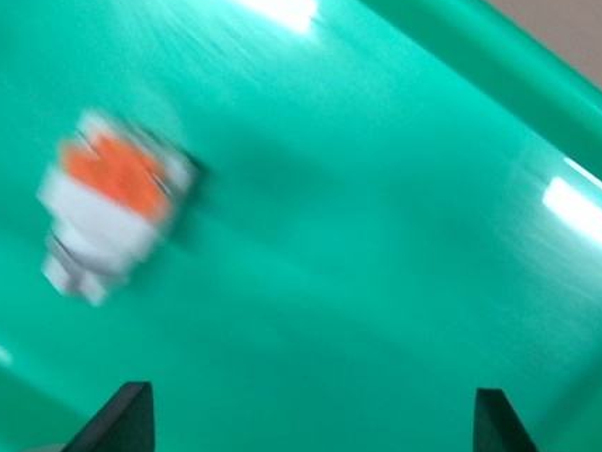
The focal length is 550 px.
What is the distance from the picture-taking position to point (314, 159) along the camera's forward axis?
0.693 ft

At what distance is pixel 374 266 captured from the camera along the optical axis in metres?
0.221

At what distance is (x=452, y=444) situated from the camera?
242 millimetres

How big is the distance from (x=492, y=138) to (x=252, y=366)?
0.138m

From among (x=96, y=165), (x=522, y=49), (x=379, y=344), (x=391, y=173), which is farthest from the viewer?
(x=379, y=344)

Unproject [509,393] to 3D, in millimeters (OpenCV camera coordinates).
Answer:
(91, 73, 231)

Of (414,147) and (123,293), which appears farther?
(123,293)

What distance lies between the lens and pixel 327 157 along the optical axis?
210mm

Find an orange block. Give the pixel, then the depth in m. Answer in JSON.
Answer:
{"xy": [113, 209], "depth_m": 0.193}

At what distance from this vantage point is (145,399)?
15.1 centimetres

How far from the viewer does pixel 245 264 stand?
227 millimetres

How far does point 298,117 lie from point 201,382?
12.3 cm

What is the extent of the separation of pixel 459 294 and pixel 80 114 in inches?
6.54

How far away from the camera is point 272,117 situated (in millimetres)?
208

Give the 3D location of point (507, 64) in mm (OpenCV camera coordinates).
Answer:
(69, -54, 175)

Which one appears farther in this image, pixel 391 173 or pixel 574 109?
pixel 391 173

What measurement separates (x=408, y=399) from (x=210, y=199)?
0.121 m

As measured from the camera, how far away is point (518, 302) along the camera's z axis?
219 millimetres
